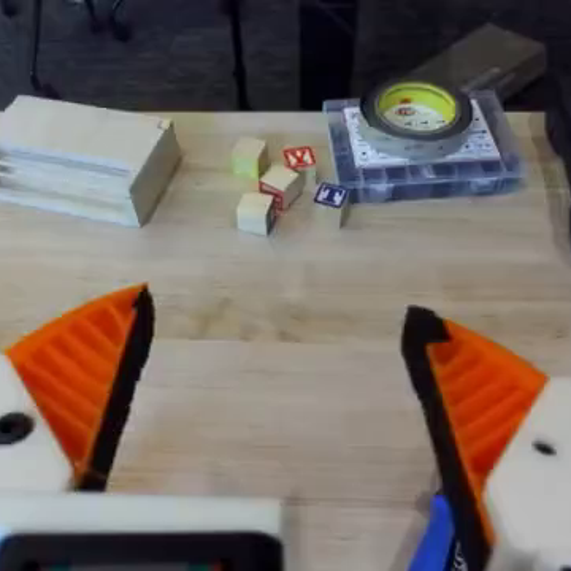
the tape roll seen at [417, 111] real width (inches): 4
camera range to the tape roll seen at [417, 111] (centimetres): 62
